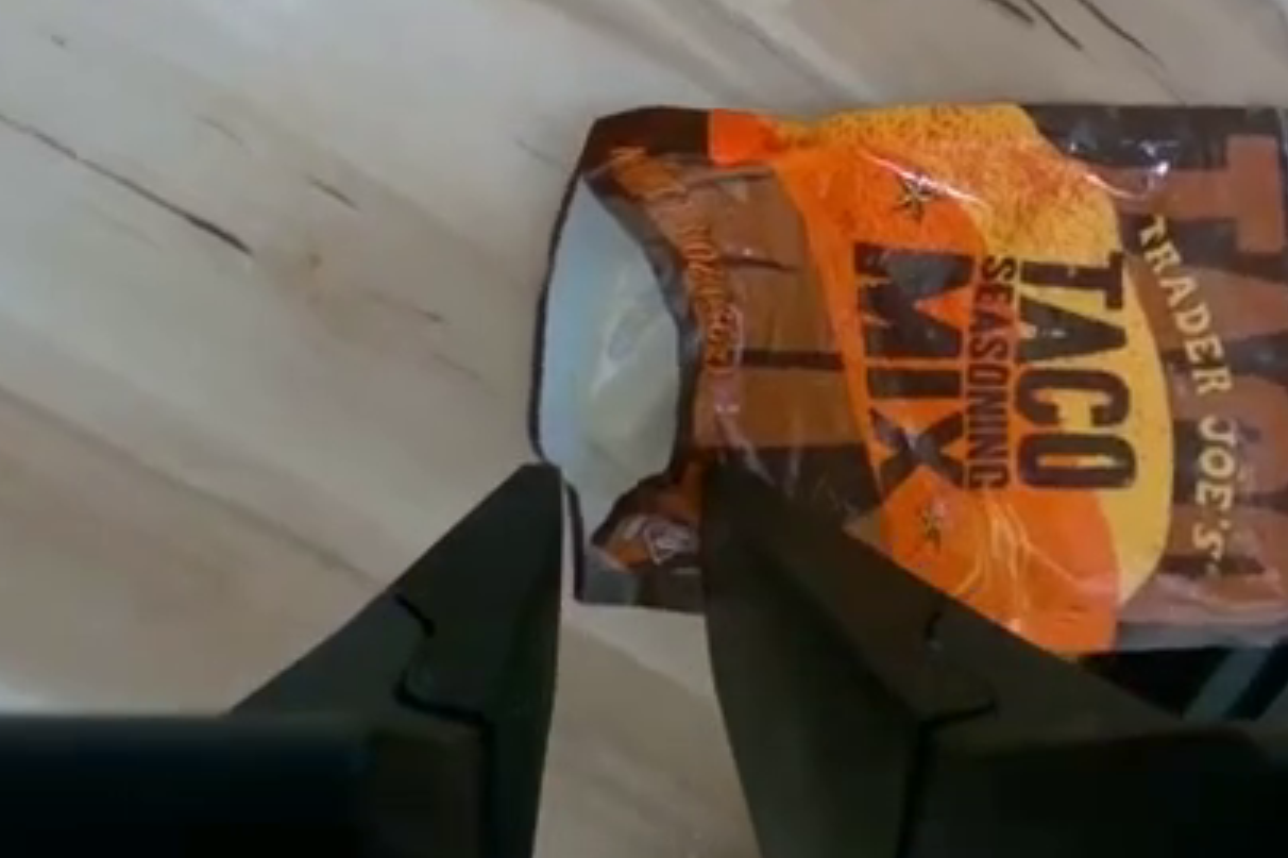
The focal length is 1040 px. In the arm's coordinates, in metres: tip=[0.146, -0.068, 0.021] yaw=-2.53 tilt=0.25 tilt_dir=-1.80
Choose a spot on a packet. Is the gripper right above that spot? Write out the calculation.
Packet: pixel (964, 310)
Spot straight below the gripper: (603, 461)
Error right in the image ≈ 0.050 m
Error up in the image ≈ 0.015 m
Image right, in the arm's axes = (cos(yaw), sin(yaw)) = (cos(-2.53), sin(-2.53)) = (-0.819, -0.574)
Image up, in the arm's axes = (-sin(yaw), cos(yaw)) = (0.574, -0.819)
Move = error right × image right + error up × image up = 0.050 × (-0.819, -0.574) + 0.015 × (0.574, -0.819) = (-0.032, -0.041) m
Target = tip + move = (0.146, -0.068) + (-0.032, -0.041) = (0.114, -0.109) m
Distance to move = √((-0.032)² + (-0.041)²) = 0.052 m
Lined up (within 0.02 m)? 0.052 ≥ 0.02, so no
